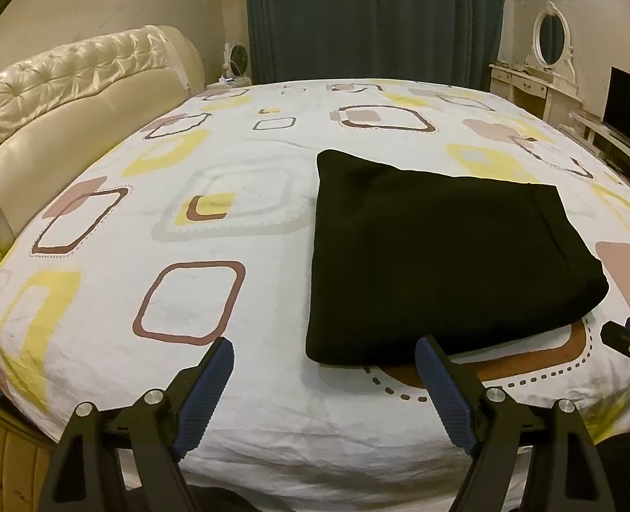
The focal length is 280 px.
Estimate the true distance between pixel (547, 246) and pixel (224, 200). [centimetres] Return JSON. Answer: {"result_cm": 40.1}
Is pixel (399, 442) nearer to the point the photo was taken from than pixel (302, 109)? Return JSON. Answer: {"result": true}
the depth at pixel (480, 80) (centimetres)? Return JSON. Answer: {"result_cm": 220.9}
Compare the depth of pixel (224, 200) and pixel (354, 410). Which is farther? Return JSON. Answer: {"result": "pixel (224, 200)"}
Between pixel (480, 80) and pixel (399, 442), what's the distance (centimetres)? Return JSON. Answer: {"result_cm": 344.6}
